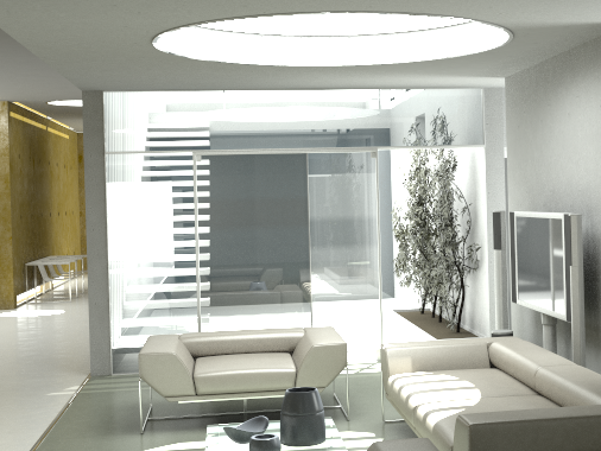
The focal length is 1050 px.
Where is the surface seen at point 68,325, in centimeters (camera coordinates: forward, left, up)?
(1464, 310, -135)

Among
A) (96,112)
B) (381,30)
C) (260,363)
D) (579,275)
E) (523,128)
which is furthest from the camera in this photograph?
(96,112)

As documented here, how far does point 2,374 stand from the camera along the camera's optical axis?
34.8 ft

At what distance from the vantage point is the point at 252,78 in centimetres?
943

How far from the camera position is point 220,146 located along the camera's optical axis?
10.3 meters

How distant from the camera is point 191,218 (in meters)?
10.3

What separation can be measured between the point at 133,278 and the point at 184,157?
1.25 meters

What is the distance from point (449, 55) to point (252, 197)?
294 cm

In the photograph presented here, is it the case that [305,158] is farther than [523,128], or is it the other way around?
[305,158]

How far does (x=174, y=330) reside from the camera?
10327mm

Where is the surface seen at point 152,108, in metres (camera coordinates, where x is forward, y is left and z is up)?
(10.27, 1.40, 1.12)

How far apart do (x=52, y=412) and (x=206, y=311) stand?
2122mm

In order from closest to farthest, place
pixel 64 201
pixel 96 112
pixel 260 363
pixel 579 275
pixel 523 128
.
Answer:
pixel 579 275, pixel 260 363, pixel 523 128, pixel 96 112, pixel 64 201

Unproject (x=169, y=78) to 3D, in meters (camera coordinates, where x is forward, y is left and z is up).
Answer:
(9.33, 1.13, 1.28)

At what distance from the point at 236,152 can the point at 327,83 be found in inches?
44.1

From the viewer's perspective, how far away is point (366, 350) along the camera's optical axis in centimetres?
1042

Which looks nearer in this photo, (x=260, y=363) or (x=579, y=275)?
(x=579, y=275)

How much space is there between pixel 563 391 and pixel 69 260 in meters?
14.2

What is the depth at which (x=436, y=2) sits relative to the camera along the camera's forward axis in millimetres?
5824

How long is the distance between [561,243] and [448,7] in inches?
89.2

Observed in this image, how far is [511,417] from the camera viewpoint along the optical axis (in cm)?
486

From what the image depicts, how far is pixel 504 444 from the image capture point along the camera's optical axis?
479cm

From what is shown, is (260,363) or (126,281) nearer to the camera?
(260,363)
